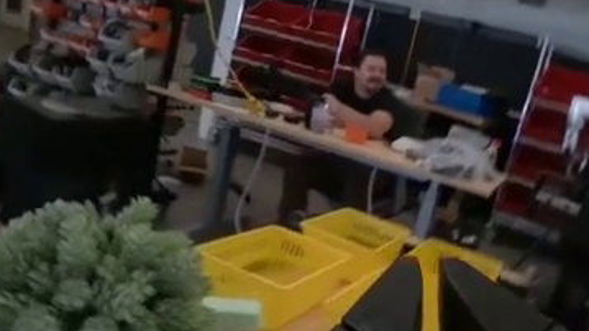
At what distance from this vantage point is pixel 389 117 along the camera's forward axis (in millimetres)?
2676

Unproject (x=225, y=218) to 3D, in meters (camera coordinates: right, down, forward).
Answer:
(-0.397, 0.323, 3.286)

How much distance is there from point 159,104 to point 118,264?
2.719 metres

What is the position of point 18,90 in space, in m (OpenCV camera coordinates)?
(-1.476, -0.400, 3.200)

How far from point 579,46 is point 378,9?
169.9cm

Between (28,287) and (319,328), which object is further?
(319,328)

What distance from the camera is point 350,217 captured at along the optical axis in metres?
0.805

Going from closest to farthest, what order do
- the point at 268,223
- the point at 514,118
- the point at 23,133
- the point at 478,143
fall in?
the point at 23,133 < the point at 478,143 < the point at 268,223 < the point at 514,118

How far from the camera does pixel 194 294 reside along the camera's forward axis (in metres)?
0.347

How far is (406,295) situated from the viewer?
0.269 ft

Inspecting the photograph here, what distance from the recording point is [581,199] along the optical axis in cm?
62.5

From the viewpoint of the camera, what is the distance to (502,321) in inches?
2.77

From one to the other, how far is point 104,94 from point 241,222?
104.9 centimetres

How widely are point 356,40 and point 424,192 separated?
2450 mm

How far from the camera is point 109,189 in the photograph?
2428mm

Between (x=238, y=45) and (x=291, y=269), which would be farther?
(x=238, y=45)

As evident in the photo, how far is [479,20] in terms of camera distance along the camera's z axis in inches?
168.12

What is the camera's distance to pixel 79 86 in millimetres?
2971

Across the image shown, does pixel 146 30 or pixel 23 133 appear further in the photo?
pixel 146 30

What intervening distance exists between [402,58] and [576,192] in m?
4.038

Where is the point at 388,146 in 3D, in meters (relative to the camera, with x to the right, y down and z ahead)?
(0.464, -0.092, 2.592)

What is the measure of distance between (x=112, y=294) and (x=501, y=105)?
3.946 m

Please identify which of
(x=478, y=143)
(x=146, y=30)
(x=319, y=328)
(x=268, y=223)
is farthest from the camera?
(x=268, y=223)
